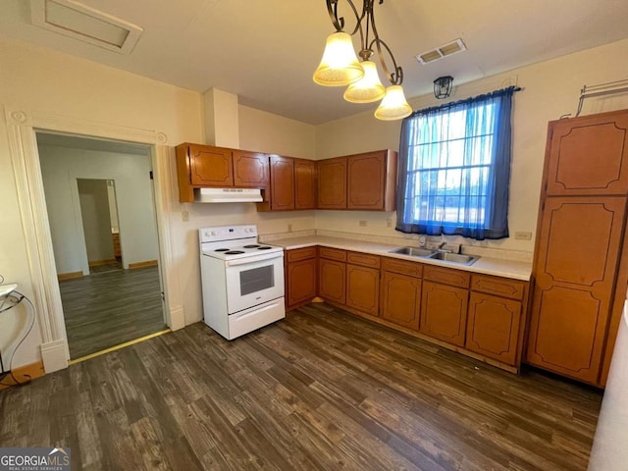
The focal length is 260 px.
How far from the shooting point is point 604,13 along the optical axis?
5.62 ft

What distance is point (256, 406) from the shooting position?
6.30 feet

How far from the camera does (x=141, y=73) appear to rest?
2.53m

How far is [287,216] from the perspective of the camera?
4.13 metres

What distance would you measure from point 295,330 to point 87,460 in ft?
6.21

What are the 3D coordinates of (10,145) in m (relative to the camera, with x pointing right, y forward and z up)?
(-2.37, 2.01, 0.70)

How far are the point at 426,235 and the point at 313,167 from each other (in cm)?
191

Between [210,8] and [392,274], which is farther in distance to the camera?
[392,274]

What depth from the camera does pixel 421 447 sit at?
5.24 feet

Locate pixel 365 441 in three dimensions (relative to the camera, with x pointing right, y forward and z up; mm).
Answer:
(329, 1645, -1314)

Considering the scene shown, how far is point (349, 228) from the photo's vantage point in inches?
159

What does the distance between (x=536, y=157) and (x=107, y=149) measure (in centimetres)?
689

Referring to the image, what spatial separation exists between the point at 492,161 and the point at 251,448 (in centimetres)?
318

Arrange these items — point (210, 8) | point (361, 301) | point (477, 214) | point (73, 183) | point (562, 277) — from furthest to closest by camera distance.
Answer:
point (73, 183), point (361, 301), point (477, 214), point (562, 277), point (210, 8)

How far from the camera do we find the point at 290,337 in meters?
2.88

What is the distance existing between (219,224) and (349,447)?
267cm

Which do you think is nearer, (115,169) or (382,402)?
(382,402)

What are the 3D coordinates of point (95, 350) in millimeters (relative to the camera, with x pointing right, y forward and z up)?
(-2219, 2615, -1172)

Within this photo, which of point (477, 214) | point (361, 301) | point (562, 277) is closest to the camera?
point (562, 277)

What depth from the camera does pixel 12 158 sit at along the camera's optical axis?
202cm

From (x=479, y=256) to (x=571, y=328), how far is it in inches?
36.8

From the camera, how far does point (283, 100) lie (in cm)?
325

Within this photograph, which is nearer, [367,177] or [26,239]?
[26,239]
